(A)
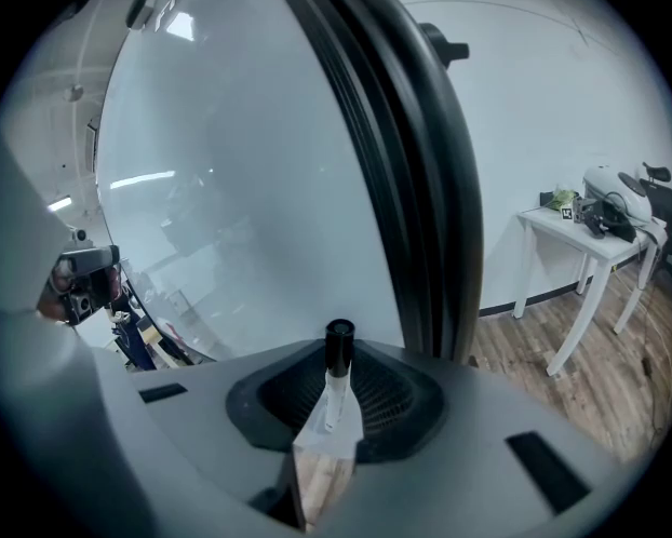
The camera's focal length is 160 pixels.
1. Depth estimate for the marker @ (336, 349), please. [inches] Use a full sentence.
Relative to the camera, the marker @ (336, 349) sits at a depth of 4.0 inches.
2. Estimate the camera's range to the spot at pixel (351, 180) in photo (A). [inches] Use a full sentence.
The z-distance from the camera to the spot at pixel (351, 180) in photo (A) is 2.7 inches.
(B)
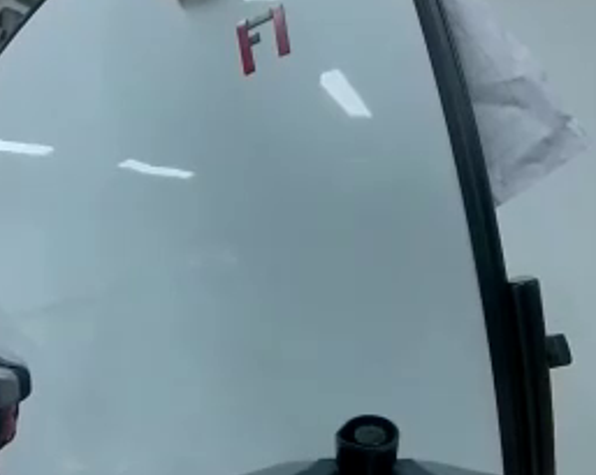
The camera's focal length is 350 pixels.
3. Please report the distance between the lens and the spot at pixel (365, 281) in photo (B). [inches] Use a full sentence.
The camera sees the spot at pixel (365, 281) in photo (B) at a depth of 10.5 inches.
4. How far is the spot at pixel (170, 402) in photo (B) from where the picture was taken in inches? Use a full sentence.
The spot at pixel (170, 402) in photo (B) has a depth from the camera of 14.2 inches.
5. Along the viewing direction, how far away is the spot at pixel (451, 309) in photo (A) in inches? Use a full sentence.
The range from the camera to the spot at pixel (451, 309) in photo (A) is 2.9 inches.
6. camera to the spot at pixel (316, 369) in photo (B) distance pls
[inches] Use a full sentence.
The spot at pixel (316, 369) in photo (B) appears at a camera distance of 11.2 inches.
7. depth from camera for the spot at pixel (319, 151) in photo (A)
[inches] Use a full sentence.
From the lens, the spot at pixel (319, 151) in photo (A) is about 2.5 inches away.
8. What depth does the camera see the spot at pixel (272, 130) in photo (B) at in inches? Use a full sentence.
The depth at the spot at pixel (272, 130) in photo (B) is 12.0 inches.
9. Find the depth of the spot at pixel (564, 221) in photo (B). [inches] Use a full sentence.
Relative to the camera, the spot at pixel (564, 221) in photo (B) sits at a depth of 9.7 inches.
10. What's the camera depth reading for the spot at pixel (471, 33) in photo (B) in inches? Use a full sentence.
The distance between the camera and the spot at pixel (471, 33) in photo (B) comes out to 9.7 inches.
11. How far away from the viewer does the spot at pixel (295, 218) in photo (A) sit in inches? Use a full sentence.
By my estimate, the spot at pixel (295, 218) in photo (A) is 3.4 inches from the camera.
